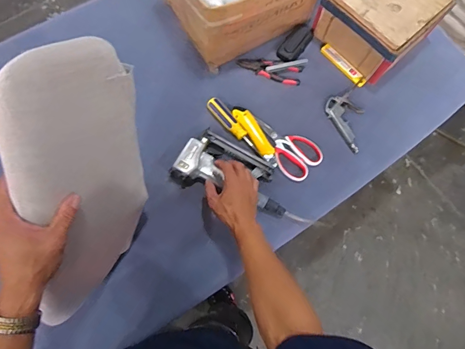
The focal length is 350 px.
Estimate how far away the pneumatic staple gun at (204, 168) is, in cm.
75.4
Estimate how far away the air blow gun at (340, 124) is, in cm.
82.4
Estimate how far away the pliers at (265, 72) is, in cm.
84.4
